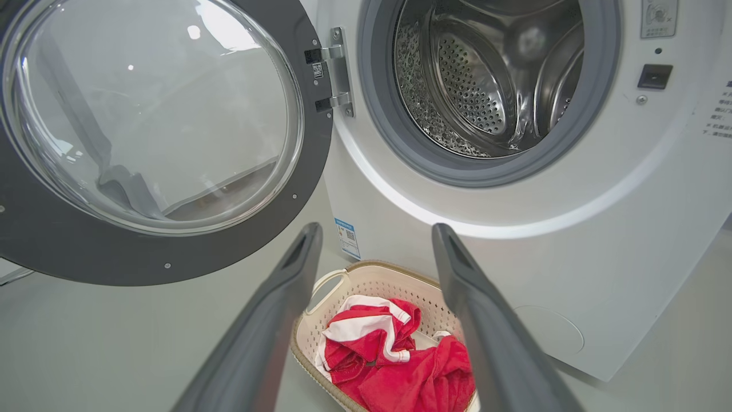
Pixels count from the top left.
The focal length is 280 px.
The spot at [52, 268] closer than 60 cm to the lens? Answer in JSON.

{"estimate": true}

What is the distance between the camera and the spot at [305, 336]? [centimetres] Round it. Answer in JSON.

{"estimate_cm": 44}

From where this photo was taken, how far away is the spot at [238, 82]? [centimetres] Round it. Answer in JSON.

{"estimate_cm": 33}

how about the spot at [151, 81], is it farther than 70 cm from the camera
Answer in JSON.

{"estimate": false}

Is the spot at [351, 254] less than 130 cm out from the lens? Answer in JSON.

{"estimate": true}

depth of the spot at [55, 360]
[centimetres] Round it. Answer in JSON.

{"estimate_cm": 56}

